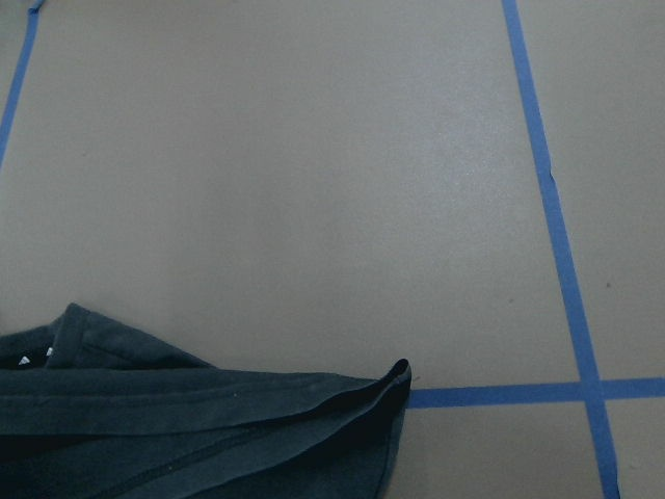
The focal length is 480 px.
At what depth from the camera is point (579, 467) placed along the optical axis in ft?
0.800

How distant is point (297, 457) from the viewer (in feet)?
0.863

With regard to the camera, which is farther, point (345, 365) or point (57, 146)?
point (57, 146)

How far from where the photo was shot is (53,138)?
1.219 ft

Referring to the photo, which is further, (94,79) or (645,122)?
(94,79)

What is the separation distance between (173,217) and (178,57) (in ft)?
0.468

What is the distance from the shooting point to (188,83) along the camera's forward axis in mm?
373

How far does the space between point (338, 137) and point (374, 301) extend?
121 mm

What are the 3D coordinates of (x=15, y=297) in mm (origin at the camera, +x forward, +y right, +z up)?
(326, -217, -34)

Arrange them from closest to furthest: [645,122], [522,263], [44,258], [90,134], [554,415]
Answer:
[554,415]
[522,263]
[645,122]
[44,258]
[90,134]

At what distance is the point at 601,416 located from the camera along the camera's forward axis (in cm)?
25.1

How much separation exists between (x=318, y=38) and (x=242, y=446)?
11.56 inches

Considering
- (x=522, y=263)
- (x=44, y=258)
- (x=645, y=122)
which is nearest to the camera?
(x=522, y=263)

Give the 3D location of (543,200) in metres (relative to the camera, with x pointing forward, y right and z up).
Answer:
(0.299, 0.131, 0.030)

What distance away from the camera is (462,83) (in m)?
0.338

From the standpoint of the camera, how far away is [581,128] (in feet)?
1.027

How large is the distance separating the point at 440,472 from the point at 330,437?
6.0 cm

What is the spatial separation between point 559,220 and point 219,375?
0.735 feet

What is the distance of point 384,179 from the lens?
320mm

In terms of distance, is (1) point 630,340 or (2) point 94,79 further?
(2) point 94,79

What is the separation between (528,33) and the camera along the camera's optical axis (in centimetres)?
34.6

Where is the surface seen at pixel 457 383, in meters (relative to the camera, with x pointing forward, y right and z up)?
(0.267, 0.069, -0.075)

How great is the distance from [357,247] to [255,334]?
8.3cm
